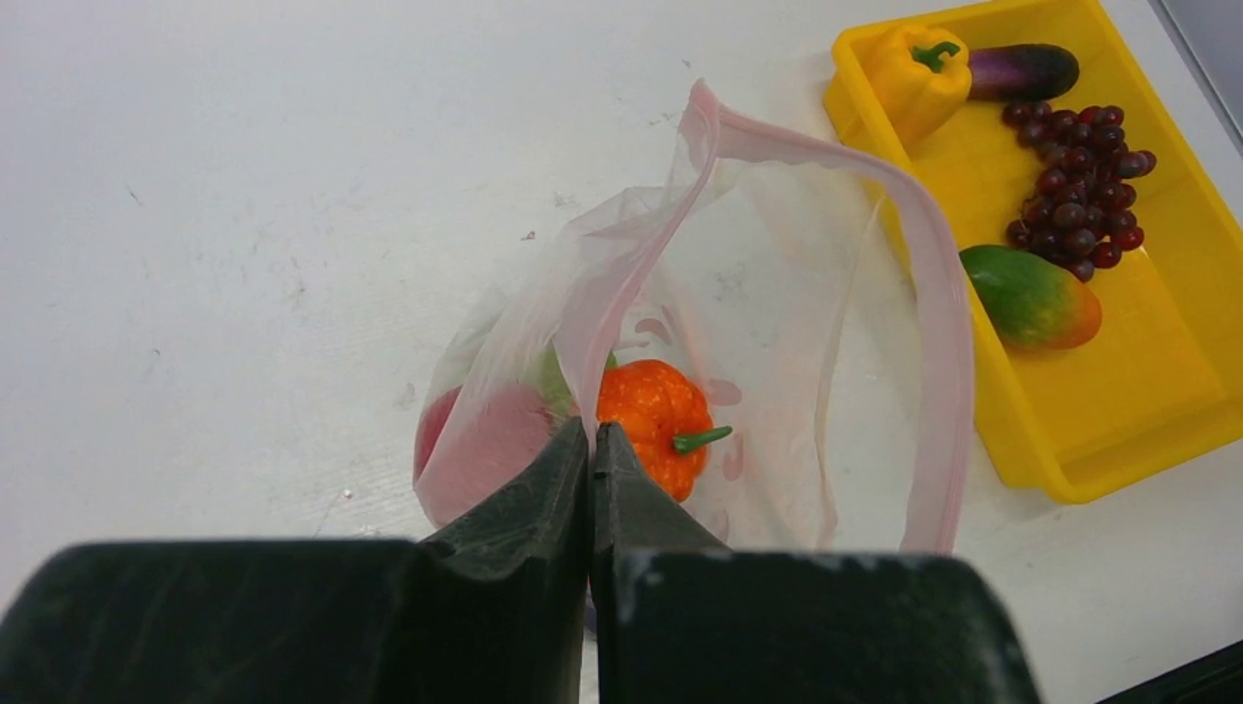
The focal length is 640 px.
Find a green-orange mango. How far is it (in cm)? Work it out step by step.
Location: (1032, 294)
Edge pixels: (1013, 249), (1063, 349)
Apparent size = sqrt((1063 - 1013)^2 + (349 - 249)^2) = 112 px
Physical size: about 8.1 cm
Distance from the camera = focal length * physical size / apparent size = 640 * 8.1 / 112 = 46.3 cm
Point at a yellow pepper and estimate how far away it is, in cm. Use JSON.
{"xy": [916, 72], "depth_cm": 44.5}
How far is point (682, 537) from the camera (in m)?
0.080
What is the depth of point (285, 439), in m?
0.402
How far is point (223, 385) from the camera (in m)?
0.406
